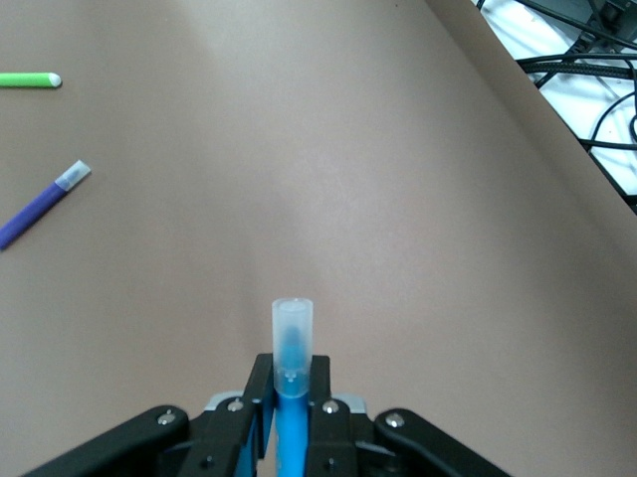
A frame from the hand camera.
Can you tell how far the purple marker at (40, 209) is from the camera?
Roughly 42 centimeters
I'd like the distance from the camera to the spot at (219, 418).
Roughly 11 centimeters
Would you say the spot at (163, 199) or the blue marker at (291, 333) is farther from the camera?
The spot at (163, 199)
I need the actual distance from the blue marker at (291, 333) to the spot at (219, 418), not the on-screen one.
Roughly 4 centimeters
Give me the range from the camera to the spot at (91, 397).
Roughly 35 centimeters
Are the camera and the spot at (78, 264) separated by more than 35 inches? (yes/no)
No
